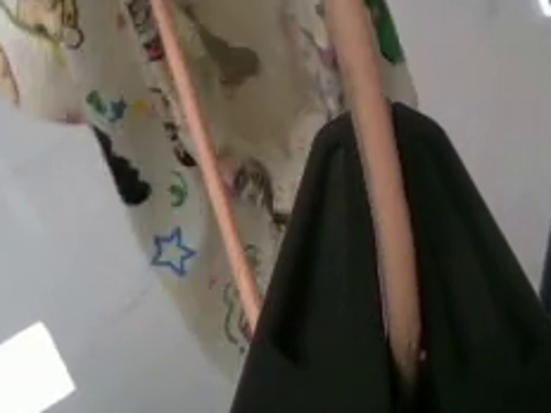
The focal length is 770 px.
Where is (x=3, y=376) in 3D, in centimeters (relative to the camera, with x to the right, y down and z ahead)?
(-41.3, 25.7, 120.4)

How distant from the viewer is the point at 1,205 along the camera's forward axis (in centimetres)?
139.2

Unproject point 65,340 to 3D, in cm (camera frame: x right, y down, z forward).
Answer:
(-32.6, 20.7, 122.4)

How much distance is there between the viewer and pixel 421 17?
156.6 cm

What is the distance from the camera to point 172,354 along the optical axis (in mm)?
1187

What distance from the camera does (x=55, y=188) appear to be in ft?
4.59

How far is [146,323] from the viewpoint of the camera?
122.4cm

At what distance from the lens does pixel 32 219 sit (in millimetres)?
1366

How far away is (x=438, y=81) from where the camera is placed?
1463 mm

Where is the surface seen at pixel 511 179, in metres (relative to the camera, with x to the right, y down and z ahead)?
(0.410, -0.048, 1.312)

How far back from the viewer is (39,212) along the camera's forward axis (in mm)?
1371

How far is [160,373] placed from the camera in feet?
3.85
